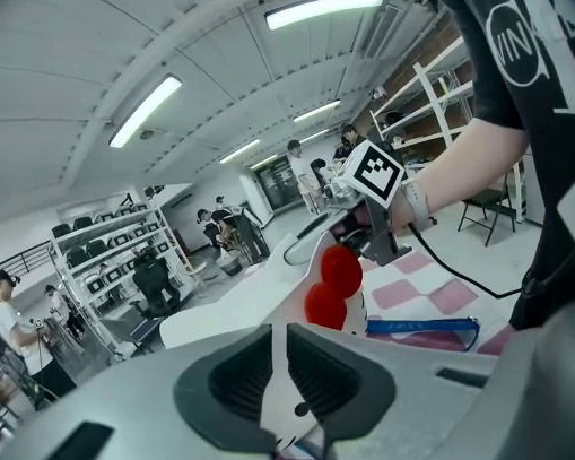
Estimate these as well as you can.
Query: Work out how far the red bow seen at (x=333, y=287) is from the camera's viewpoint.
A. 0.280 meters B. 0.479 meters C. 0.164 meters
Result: C
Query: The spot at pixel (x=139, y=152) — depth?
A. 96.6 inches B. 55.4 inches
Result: A
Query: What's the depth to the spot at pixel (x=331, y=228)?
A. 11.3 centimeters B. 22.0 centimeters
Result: B
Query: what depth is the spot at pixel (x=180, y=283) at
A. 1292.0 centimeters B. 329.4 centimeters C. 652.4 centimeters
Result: B
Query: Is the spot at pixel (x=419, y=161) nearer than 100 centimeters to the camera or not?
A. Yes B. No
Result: B
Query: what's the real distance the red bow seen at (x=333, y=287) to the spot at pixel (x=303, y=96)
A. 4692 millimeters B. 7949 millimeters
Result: A
